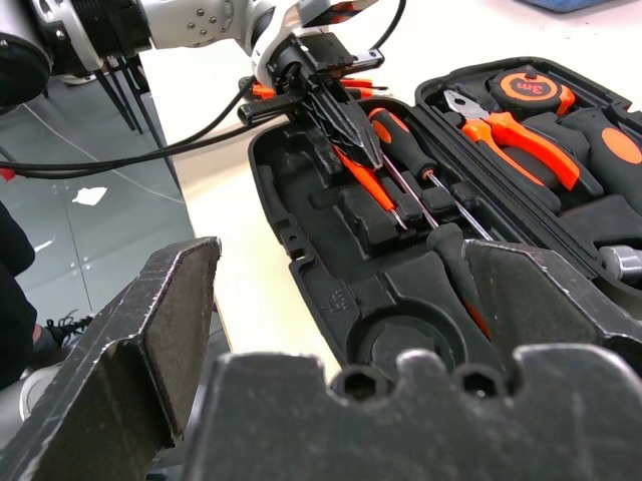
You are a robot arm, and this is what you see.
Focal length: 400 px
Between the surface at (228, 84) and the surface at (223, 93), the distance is 17 mm.
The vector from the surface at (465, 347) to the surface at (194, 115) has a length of 334 mm.
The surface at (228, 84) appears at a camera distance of 429 mm.
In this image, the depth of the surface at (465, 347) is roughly 198 mm.
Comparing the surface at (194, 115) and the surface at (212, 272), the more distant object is the surface at (194, 115).
